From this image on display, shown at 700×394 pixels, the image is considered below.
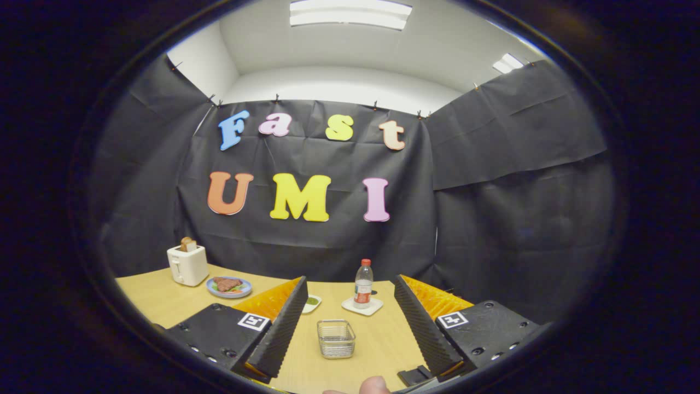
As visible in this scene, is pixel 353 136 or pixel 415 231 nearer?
pixel 415 231

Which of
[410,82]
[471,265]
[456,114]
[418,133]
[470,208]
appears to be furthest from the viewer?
[410,82]

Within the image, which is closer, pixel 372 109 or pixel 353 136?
pixel 353 136

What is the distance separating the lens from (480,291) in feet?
2.044

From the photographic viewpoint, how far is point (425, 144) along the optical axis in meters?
1.240

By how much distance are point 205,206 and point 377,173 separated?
119.1 cm

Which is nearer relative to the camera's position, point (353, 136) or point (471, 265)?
point (471, 265)

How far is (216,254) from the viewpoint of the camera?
78.9 centimetres

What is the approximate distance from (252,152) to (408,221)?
1169mm

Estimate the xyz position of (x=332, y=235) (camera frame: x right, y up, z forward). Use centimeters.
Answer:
(-13.2, -22.9, 100.2)

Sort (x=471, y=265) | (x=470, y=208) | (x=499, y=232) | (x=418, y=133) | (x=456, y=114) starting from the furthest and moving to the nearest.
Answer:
1. (x=418, y=133)
2. (x=456, y=114)
3. (x=470, y=208)
4. (x=471, y=265)
5. (x=499, y=232)

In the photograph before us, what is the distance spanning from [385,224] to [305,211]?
19.60 inches

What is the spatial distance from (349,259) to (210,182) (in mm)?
1099

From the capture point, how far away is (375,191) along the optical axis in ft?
3.629

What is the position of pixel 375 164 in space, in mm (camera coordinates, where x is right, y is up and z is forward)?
(136, 272, 1153)

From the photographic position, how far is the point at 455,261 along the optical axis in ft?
2.854

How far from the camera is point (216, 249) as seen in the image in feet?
2.621

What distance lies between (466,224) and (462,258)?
233 millimetres

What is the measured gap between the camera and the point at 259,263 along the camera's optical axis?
860 mm

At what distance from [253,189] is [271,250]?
0.441 meters

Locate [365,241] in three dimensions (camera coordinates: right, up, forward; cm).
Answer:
(6.3, -28.2, 103.2)

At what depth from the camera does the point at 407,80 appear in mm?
1766

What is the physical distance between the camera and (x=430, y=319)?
68mm
